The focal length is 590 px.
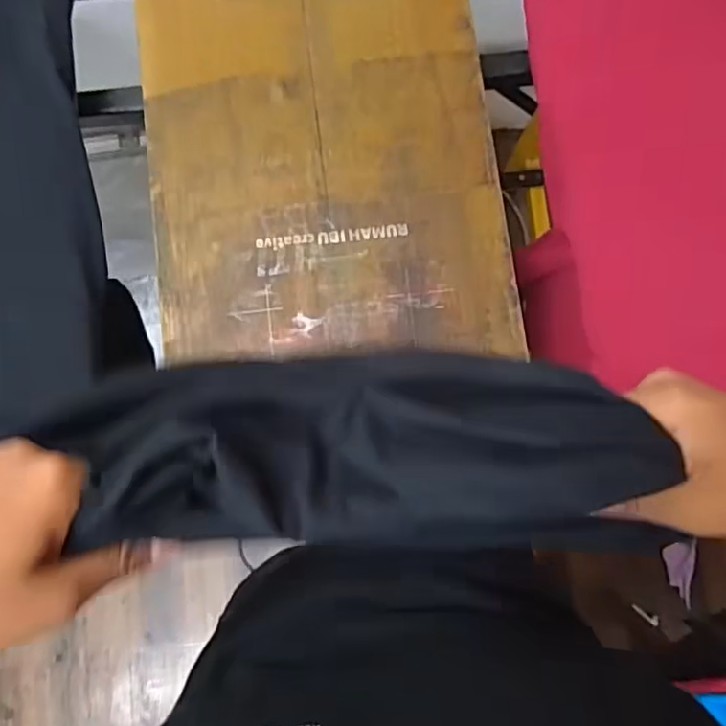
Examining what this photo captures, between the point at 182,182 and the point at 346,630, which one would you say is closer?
the point at 346,630

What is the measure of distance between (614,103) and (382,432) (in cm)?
54.2

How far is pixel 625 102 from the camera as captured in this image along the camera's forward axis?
65.6 centimetres

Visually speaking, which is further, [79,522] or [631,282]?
[631,282]

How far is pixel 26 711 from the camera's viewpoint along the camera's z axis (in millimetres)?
1414

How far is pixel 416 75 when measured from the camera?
0.701 meters

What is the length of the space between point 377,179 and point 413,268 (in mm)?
112

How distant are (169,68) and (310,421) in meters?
0.571

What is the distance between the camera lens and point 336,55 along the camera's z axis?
27.72 inches

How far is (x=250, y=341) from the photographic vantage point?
65.7 centimetres

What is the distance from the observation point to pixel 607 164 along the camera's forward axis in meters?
0.674

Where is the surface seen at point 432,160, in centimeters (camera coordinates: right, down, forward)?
(8.1, -23.7, 69.1)

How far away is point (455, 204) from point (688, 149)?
26.2cm

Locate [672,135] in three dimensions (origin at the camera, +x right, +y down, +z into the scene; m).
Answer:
(0.344, -0.253, 0.657)

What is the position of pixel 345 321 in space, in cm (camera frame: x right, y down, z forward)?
(-2.0, -4.7, 66.6)

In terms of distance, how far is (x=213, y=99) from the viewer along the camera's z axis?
703mm

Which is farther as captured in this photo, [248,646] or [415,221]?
[415,221]

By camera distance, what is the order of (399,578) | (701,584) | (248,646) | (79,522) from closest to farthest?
(79,522) → (248,646) → (399,578) → (701,584)

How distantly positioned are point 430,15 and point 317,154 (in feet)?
0.719

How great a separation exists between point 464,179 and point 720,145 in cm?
28.0

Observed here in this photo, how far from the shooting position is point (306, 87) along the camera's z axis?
27.61 inches

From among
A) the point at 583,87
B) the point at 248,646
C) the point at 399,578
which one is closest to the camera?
the point at 248,646

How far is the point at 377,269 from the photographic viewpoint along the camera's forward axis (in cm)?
67.5
